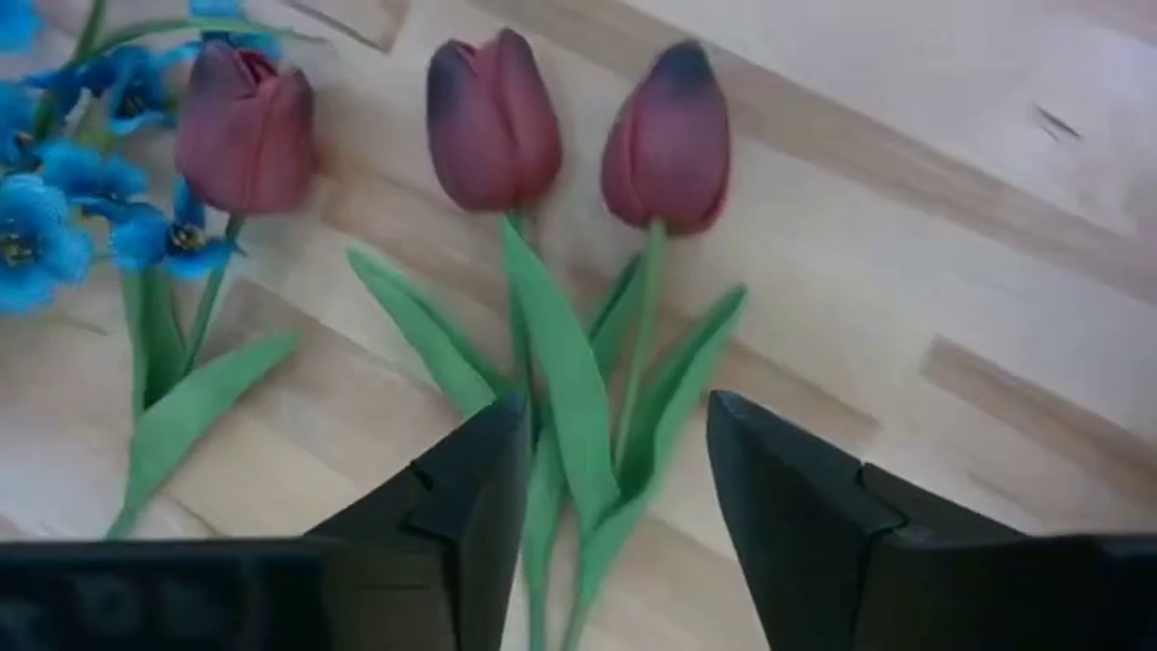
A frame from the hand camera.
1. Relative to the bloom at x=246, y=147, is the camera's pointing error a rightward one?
Yes.
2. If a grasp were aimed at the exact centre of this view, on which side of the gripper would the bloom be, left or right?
Left.
